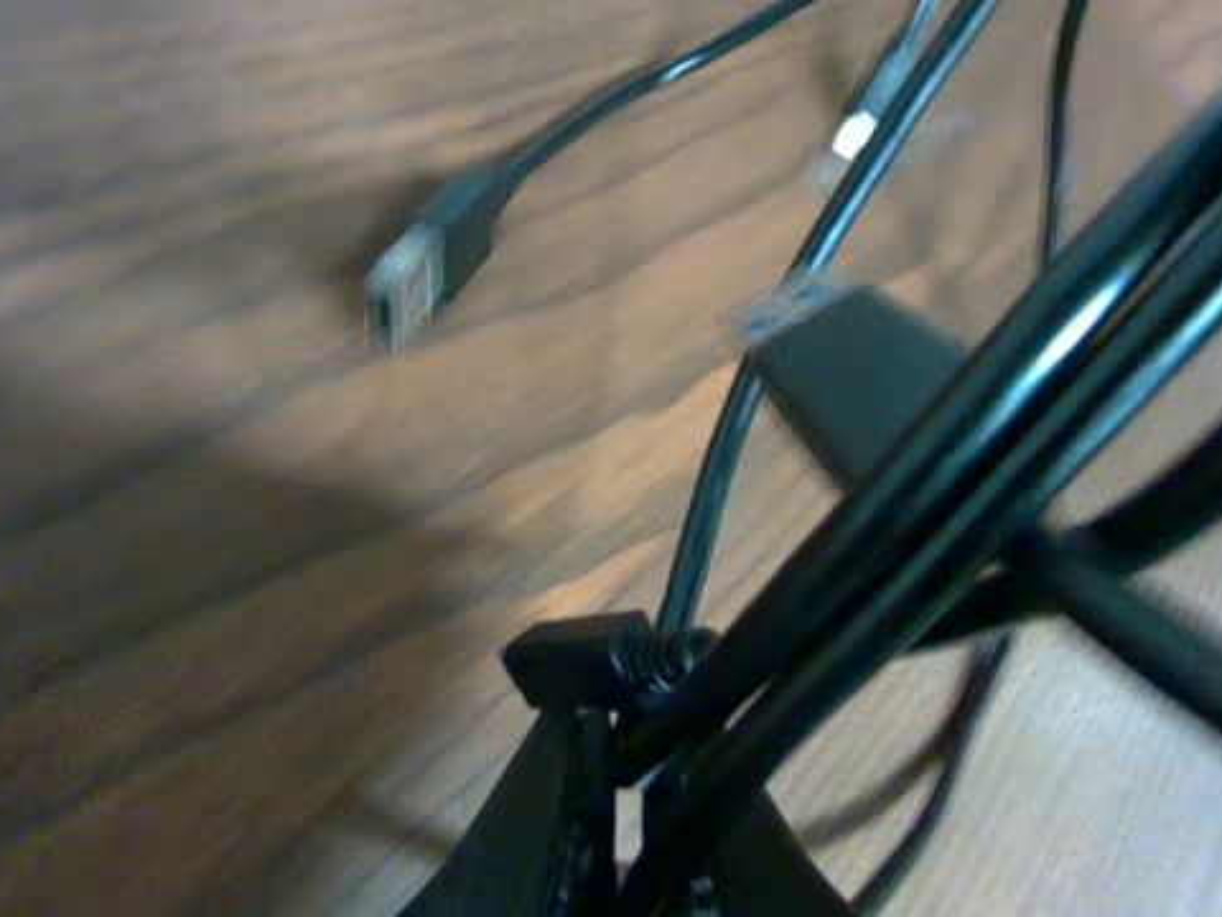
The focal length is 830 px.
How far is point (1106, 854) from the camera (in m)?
0.192
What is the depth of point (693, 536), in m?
0.142
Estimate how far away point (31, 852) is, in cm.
9.2
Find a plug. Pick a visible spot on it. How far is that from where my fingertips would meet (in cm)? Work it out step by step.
Where the fingertips would meet: pixel (626, 752), depth ≈ 9.5 cm
Plug: pixel (421, 271), depth ≈ 13.9 cm
Forward = object depth - fingertip depth = 13.9 - 9.5 = 4.4 cm
Right of the fingertips ≈ -3.5 cm
Down from the fingertips ≈ -6.5 cm
Total distance = √(forward² + right² + down²) = √(4.4² + (-3.5)² + (-6.5)²) = 8.6 cm
